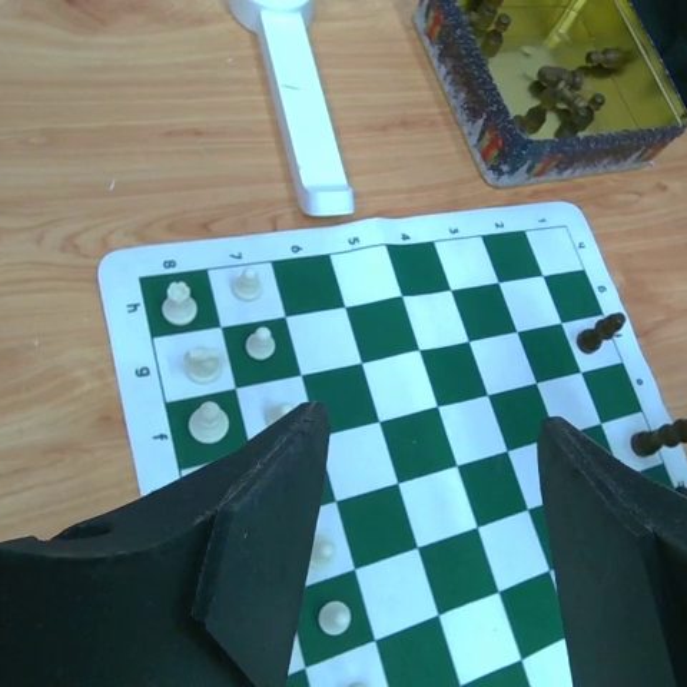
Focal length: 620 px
claw tip to the board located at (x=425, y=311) distance (inches): 10
